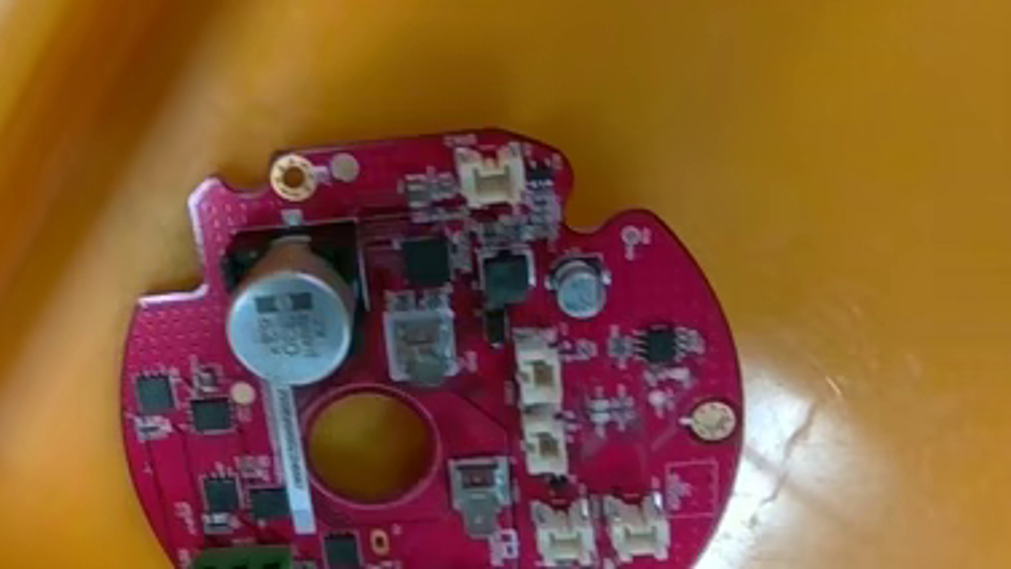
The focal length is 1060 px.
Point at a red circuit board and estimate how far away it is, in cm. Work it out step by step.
Position in the image: (631, 411)
Endpoints: (125, 416), (741, 390)
Size in the image = √((741 − 125)² + (416 − 390)²) = 617 px
Real size ≈ 9.0 cm
Depth = focal length × real size ÷ size in the image = 1060 × 9.0 ÷ 617 = 15.5 cm
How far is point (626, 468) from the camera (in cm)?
15.7
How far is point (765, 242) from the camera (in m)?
0.160
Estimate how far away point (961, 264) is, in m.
0.164
